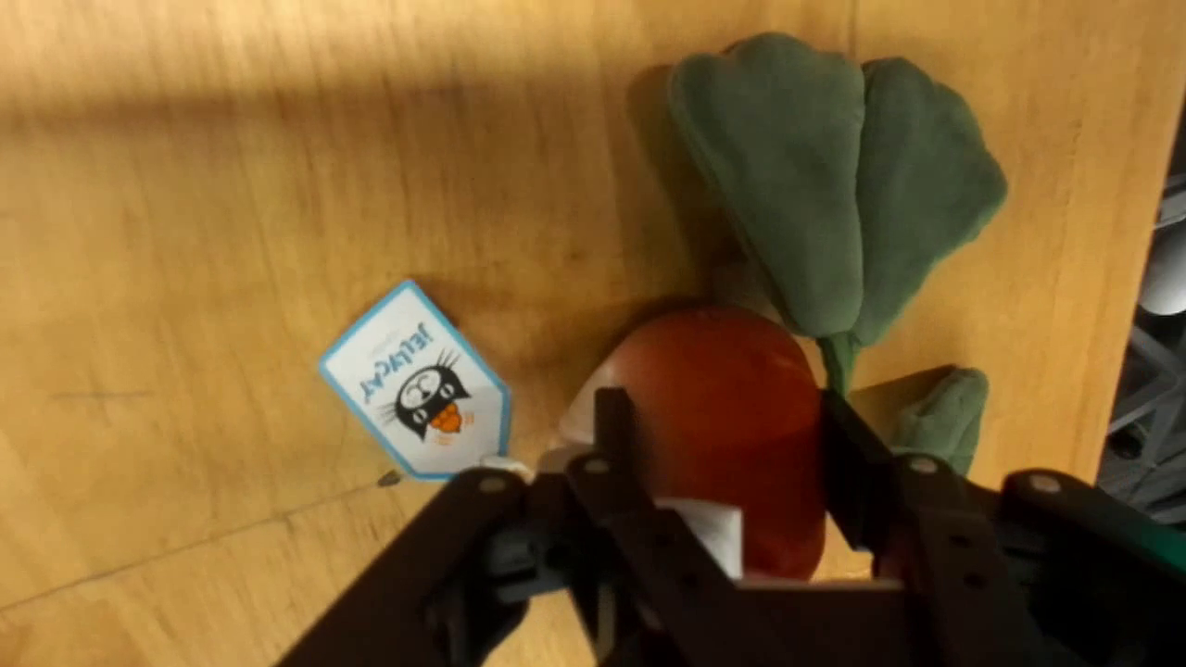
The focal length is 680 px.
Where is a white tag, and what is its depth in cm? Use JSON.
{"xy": [421, 383], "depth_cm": 18.1}
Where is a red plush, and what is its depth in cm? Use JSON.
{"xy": [741, 398], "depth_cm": 14.8}
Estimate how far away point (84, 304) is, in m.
0.15
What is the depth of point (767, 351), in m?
0.16
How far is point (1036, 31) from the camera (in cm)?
20.4
